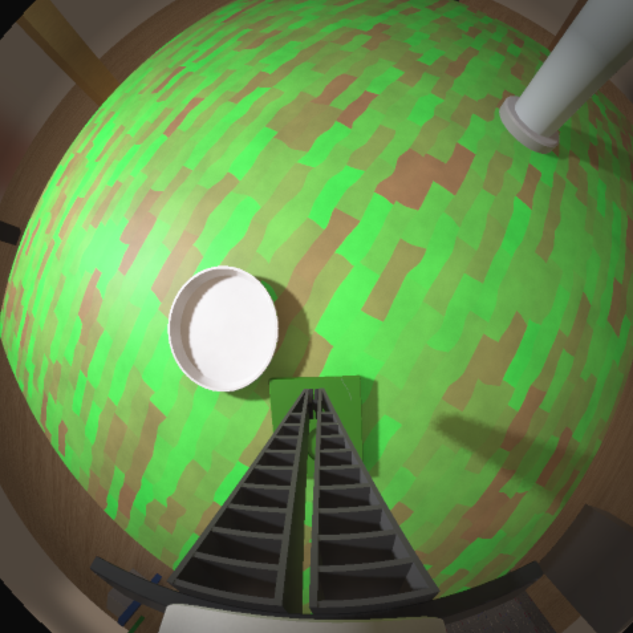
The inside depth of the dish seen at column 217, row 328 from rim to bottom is 1.3 centimeters.
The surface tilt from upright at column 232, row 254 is 90°.
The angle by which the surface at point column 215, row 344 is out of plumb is 90°.
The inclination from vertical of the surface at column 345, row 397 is 90°.
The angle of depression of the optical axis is 83°.
